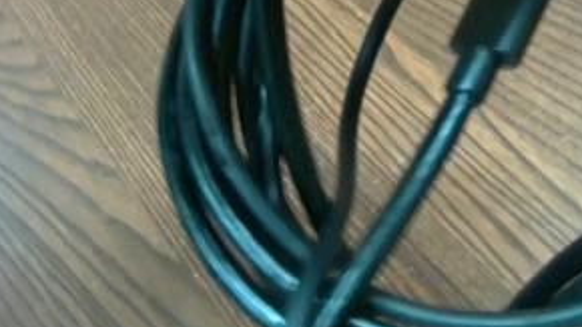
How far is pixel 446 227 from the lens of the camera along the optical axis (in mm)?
296

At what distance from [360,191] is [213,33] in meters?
0.22

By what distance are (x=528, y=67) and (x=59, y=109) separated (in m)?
0.28

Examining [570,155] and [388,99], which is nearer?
[570,155]

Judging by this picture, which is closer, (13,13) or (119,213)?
(119,213)

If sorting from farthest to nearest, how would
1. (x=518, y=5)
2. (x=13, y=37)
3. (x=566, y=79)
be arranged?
(x=13, y=37)
(x=566, y=79)
(x=518, y=5)

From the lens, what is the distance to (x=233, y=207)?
0.337 ft

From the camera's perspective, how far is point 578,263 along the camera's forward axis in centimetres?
9.1

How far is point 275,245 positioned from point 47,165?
1.054 feet

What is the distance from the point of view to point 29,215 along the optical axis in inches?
14.85

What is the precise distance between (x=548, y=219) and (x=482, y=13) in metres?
0.21

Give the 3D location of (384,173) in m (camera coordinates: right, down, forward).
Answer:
(0.046, 0.005, 0.318)

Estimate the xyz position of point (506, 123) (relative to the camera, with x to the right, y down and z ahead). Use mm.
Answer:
(105, -20, 309)

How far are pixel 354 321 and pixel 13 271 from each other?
1.031ft

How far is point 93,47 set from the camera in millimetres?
423

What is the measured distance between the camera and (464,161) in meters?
0.31

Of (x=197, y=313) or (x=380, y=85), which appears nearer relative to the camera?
(x=197, y=313)

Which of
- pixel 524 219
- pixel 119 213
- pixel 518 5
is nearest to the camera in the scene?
pixel 518 5

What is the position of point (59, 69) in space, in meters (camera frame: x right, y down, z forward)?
(-0.146, -0.060, 0.424)

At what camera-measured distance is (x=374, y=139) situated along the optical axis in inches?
12.93

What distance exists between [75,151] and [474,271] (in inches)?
9.33

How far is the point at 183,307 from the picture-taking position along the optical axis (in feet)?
1.05

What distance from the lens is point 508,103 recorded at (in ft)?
1.03
